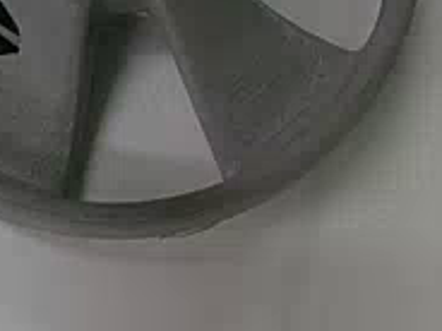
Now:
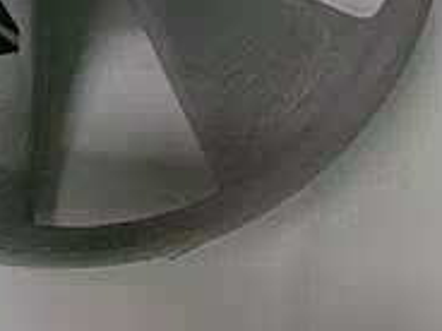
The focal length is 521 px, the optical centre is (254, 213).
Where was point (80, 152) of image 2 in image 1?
[112, 149]
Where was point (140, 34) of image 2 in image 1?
[168, 57]
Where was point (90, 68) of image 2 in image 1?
[125, 82]
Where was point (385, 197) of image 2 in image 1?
[369, 202]
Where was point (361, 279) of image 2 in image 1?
[346, 272]
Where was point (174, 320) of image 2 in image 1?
[180, 297]
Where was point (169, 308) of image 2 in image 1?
[176, 286]
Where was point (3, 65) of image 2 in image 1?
[57, 74]
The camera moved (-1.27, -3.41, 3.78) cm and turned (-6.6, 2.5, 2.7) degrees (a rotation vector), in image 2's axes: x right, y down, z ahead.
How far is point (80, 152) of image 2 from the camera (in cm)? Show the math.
In image 1: (112, 149)
Lens distortion: small
With the camera's turn undone = (112, 149) rotated by (6.6, -2.5, -2.7) degrees = (80, 93)
Parallax in y = 93 - 152 = -59 px
Pixels from centre = 93 - 213 = -120 px
Depth = (focal length × move down - pixels from centre × move ahead) / parallax = (521 × (-3.41) - (-120) × 3.78) / (-59) = (-1776.61 - (-453.6)) / (-59) = -1323.01 / (-59) = 22.4 cm
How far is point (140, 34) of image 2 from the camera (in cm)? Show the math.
In image 1: (168, 57)
Lens distortion: small
With the camera's turn undone = (168, 57) rotated by (6.6, -2.5, -2.7) degrees = (131, -8)
Parallax in y = -8 - 34 = -42 px
Pixels from centre = -8 - 213 = -221 px
Depth = (focal length × move down - pixels from centre × move ahead) / parallax = (521 × (-3.41) - (-221) × 3.78) / (-42) = (-1776.61 - (-835.38)) / (-42) = -941.23 / (-42) = 22.4 cm
